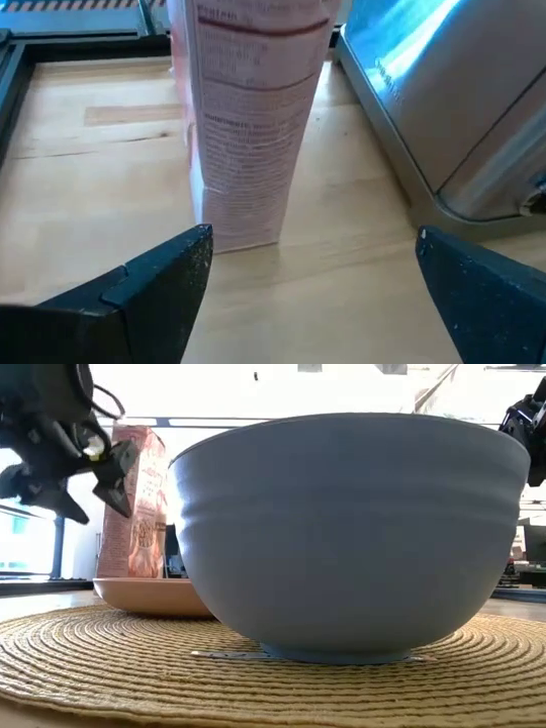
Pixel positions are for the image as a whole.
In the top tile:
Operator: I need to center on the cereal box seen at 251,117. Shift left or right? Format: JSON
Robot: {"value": "left"}
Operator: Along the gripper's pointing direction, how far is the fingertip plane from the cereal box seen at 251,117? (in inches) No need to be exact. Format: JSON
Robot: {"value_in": 1}
